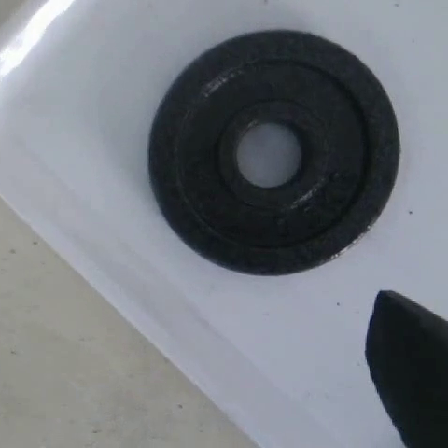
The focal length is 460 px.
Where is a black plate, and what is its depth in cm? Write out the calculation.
Location: (273, 225)
Endpoints: (175, 233), (370, 71)
Span in the image = sqrt((370 - 175)**2 + (233 - 71)**2) = 254 px
Physical span ~ 9.2 cm
Distance = focal length * physical span / span in the image = 460 * 9.2 / 254 = 16.7 cm
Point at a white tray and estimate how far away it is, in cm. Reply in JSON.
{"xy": [116, 234], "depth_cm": 18.8}
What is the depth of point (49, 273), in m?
0.192
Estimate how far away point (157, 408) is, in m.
0.194
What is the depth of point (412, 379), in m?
0.102
